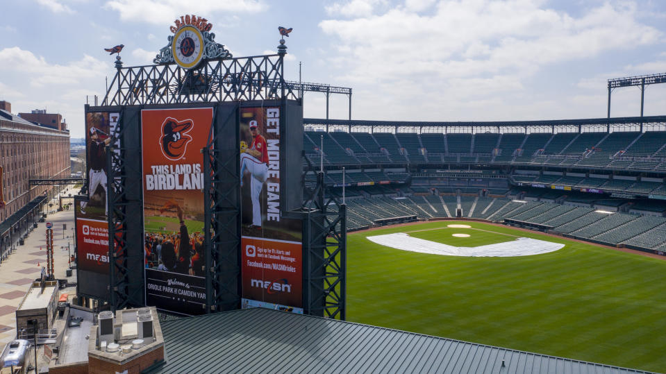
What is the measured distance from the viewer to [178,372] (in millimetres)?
16969

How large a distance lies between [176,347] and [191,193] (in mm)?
10328

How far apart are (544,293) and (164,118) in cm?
3614

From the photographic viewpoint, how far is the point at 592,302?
132 ft

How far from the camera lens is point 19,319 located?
3175cm

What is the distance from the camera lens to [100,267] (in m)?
31.8

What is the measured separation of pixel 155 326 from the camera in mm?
19109

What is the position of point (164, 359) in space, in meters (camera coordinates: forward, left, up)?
(17.73, 6.39, -6.57)

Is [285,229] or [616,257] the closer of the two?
[285,229]

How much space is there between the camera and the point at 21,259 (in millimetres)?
58500

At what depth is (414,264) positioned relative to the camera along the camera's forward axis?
178ft

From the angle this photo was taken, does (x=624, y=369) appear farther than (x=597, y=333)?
No

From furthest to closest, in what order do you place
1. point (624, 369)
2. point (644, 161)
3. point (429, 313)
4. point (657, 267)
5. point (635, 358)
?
point (644, 161) > point (657, 267) > point (429, 313) > point (635, 358) > point (624, 369)

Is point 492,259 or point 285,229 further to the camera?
point 492,259

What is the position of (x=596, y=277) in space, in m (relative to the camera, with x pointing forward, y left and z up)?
(48.72, -27.48, -9.42)

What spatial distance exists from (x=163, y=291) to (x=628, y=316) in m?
34.9

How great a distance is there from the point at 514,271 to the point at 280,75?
121 feet

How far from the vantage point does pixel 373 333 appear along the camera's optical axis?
2017 centimetres

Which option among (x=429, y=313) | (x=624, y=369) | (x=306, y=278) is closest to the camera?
(x=624, y=369)

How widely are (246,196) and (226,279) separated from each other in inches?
190

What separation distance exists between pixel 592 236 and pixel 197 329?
216ft

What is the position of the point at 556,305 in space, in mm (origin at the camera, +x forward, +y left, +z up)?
(39562, -18956, -10067)

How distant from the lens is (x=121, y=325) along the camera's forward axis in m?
19.2
